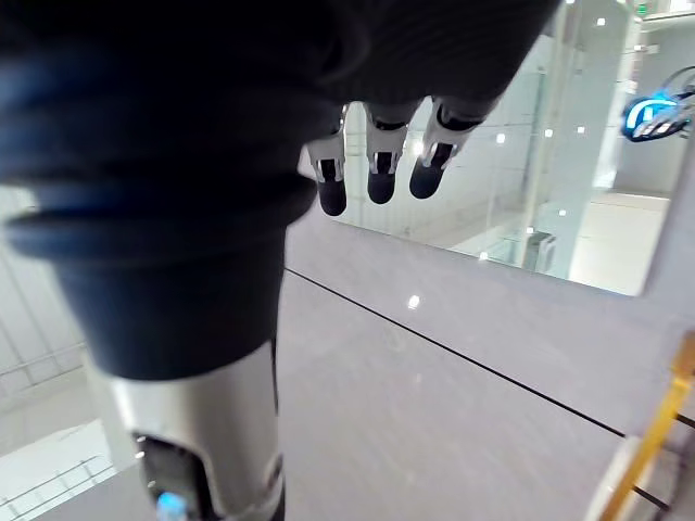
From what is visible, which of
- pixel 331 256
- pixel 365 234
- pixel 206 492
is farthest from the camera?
pixel 331 256

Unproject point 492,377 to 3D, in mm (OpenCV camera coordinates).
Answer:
(283, 190, 602)

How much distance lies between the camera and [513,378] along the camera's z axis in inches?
22.35

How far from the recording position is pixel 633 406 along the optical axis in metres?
0.428

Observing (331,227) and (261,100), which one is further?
(331,227)

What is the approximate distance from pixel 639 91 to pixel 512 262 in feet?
0.846

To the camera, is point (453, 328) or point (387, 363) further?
point (387, 363)

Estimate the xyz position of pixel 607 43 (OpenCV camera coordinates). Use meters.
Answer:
(0.296, -0.254, 0.352)

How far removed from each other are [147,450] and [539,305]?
554 millimetres

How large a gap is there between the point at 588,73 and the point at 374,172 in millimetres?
386

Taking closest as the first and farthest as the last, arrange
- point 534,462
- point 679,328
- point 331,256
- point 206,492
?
point 206,492, point 679,328, point 534,462, point 331,256

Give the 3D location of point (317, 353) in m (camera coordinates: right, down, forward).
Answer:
(-0.063, 0.239, 0.981)

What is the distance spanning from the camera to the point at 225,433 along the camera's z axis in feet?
0.245

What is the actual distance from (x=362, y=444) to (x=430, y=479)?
18.3 centimetres

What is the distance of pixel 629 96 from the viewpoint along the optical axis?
1.157 feet

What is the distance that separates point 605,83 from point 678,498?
1.748 feet

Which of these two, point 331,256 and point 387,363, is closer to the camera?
point 387,363

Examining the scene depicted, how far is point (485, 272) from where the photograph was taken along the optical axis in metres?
0.568

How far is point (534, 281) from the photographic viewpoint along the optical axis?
1.644 ft

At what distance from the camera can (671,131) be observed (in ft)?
1.088

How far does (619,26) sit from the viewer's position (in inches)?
13.35

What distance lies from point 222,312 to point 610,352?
543mm

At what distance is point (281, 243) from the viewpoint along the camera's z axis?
6.7cm
